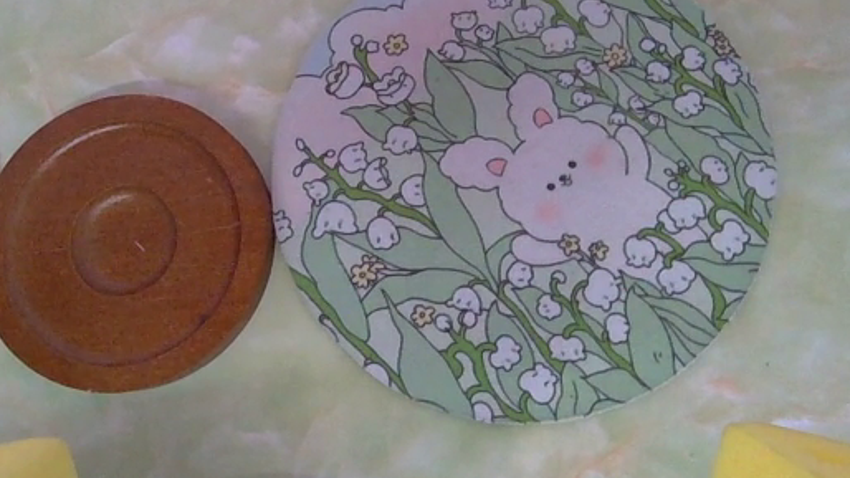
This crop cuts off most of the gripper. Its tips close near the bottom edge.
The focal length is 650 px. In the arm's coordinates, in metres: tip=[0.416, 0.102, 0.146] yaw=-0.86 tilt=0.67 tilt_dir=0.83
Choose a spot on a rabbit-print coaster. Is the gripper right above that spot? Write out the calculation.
Rabbit-print coaster: at (525, 176)
Where the gripper would land: (432, 404)
Error right in the image ≈ 0.037 m
Error up in the image ≈ 0.079 m
Image right, in the arm's axes = (cos(yaw), sin(yaw)) = (cos(-0.86), sin(-0.86)) = (0.652, -0.758)
Image up, in the arm's axes = (-sin(yaw), cos(yaw)) = (0.758, 0.652)
Move = error right * image right + error up * image up = 0.037 * (0.652, -0.758) + 0.079 * (0.758, 0.652) = (0.084, 0.023) m
Target = tip + move = (0.416, 0.102) + (0.084, 0.023) = (0.500, 0.125) m
Length of the move = sqrt(0.084^2 + 0.023^2) = 0.087 m
Lined up (within 0.02 m)? 0.087 >= 0.02, so no
